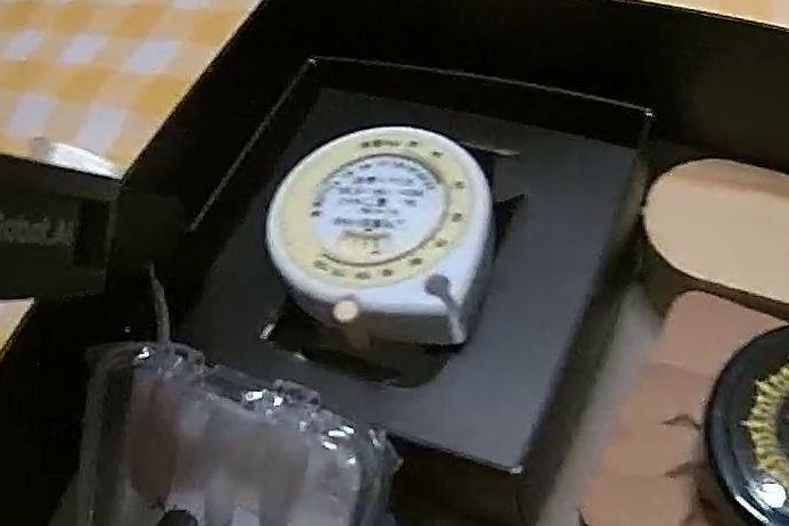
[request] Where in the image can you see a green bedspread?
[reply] I can't tell, because I don't see any green bedspread.
[request] Point to the white round tape measure.
[reply] (385, 236)
